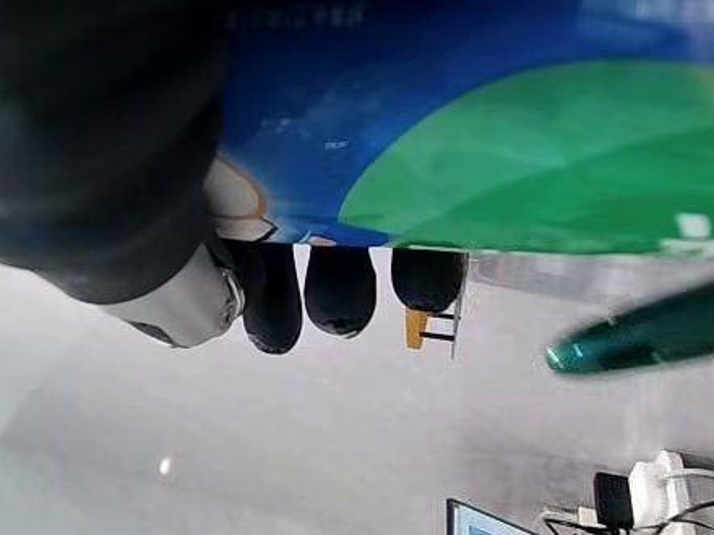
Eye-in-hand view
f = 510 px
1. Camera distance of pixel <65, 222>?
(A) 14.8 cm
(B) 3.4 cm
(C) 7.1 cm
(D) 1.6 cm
(C) 7.1 cm
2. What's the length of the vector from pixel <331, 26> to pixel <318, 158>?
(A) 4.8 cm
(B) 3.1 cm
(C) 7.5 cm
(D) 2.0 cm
(D) 2.0 cm
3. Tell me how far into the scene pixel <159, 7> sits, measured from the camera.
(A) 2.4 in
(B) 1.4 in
(A) 2.4 in
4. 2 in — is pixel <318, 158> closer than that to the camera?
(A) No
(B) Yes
(A) No
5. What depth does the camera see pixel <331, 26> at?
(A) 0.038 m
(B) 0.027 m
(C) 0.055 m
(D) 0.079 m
(D) 0.079 m
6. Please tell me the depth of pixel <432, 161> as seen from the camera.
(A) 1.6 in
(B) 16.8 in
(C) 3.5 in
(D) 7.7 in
(C) 3.5 in
